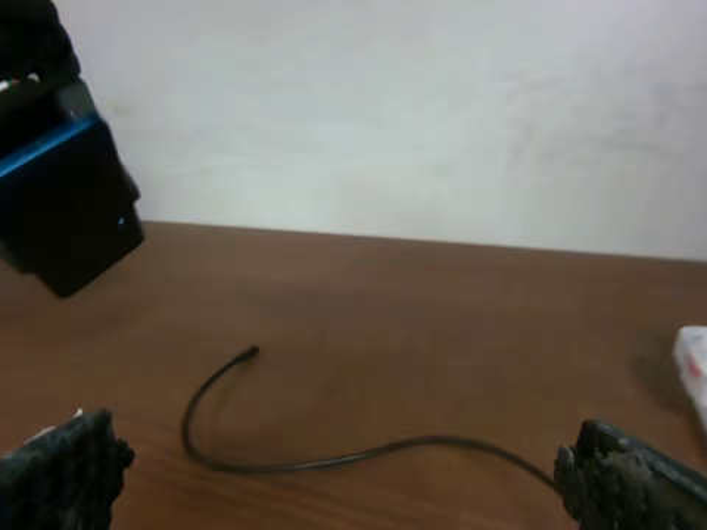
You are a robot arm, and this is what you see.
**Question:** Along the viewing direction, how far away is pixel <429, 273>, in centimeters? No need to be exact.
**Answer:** The depth is 56 centimeters.

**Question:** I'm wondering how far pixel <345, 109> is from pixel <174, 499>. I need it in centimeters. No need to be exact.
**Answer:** Close to 47 centimeters.

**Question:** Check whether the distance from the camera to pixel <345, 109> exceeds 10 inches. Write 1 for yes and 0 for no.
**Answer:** 1

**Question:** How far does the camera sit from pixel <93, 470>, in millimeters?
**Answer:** Roughly 85 millimeters from the viewpoint.

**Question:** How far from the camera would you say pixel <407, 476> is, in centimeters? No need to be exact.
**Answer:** About 31 centimeters from the camera.

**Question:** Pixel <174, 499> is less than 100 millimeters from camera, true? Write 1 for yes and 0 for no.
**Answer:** 0

